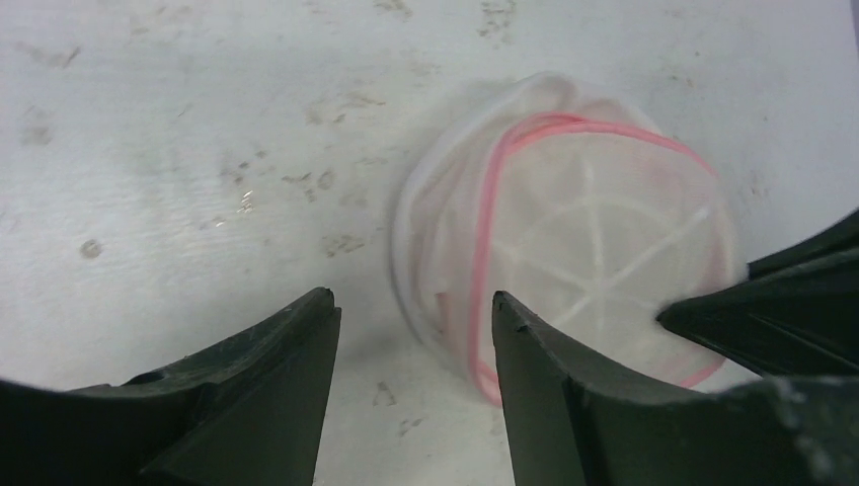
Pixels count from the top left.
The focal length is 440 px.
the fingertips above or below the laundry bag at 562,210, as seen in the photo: below
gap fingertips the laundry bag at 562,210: 9.4 cm
